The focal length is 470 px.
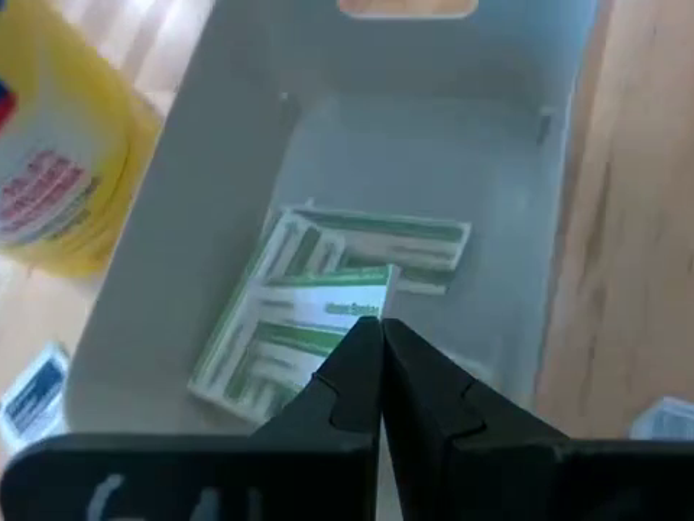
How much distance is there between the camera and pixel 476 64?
0.207m

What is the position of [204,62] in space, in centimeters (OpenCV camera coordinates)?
(-5.7, -7.8, 18.5)

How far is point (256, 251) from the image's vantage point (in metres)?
0.216

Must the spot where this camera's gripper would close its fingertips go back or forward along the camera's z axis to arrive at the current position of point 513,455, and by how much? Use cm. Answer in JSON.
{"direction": "back", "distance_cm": 6.4}

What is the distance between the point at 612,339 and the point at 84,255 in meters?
0.233

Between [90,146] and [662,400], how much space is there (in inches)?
9.41

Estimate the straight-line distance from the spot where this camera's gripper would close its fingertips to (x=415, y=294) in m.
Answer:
0.093

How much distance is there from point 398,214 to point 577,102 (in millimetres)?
97

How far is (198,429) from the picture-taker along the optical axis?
7.51 inches

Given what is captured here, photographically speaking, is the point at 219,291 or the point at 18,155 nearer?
the point at 18,155

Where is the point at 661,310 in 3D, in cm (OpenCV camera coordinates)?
(12.1, 1.9, 17.9)

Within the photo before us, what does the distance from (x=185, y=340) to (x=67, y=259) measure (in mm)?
79

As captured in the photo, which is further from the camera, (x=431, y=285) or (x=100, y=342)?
(x=431, y=285)

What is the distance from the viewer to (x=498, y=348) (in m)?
0.185

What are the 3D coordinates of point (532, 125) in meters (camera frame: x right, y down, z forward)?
(0.085, -0.062, 0.214)

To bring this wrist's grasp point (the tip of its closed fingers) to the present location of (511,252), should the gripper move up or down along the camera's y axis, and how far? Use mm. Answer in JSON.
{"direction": "up", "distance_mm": 23}

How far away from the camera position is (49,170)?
17.6 centimetres

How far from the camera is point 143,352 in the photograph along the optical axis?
6.66 inches

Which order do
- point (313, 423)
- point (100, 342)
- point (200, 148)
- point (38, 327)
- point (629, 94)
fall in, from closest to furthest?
point (313, 423) → point (100, 342) → point (200, 148) → point (629, 94) → point (38, 327)

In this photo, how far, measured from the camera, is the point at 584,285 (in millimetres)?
189

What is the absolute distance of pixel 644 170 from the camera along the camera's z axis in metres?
0.198

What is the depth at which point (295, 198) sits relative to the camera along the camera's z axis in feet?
0.762

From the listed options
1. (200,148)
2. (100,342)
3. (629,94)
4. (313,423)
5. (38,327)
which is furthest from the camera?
(38,327)

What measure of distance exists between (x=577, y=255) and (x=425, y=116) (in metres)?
0.095

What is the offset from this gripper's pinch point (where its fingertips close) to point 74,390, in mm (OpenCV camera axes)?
(-93, 20, 33)

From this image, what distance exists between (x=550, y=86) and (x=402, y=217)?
85 millimetres

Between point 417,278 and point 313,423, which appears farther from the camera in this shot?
point 417,278
